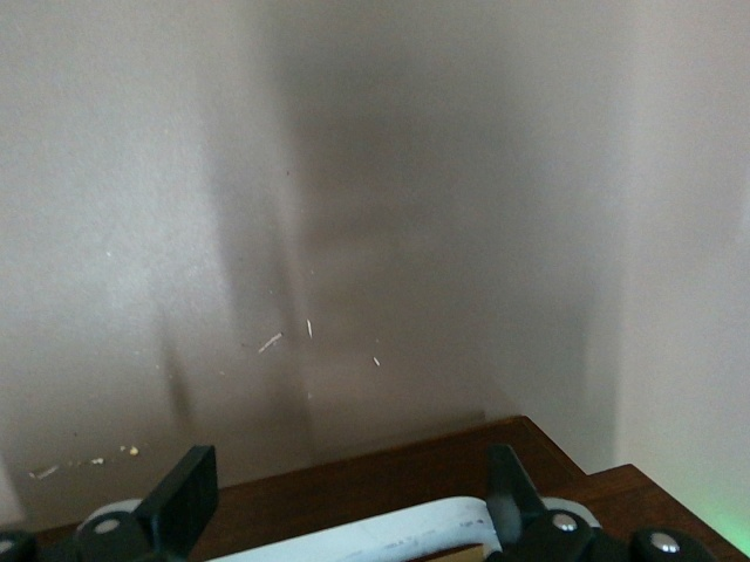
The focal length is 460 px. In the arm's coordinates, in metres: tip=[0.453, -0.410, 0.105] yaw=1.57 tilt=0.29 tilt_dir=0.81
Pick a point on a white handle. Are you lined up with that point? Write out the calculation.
White handle: at (387, 536)
Where the gripper would land: (320, 337)
Gap right in the image: about 0.006 m
Gap up in the image: about -0.006 m
Image right, in the arm's axes = (cos(yaw), sin(yaw)) = (cos(1.57), sin(1.57)) = (0.001, 1.000)
Image up, in the arm's axes = (-sin(yaw), cos(yaw)) = (-1.000, 0.001)
Move = gap right * image right + gap up * image up = 0.006 * (0.001, 1.000) + (-0.006) * (-1.000, 0.001) = (0.006, 0.006) m
New position = tip + move = (0.453, -0.410) + (0.006, 0.006) = (0.459, -0.404) m
Distance to move = sqrt(0.006^2 + 0.006^2) = 0.008 m
Lined up (within 0.02 m)? 0.008 < 0.02, so yes
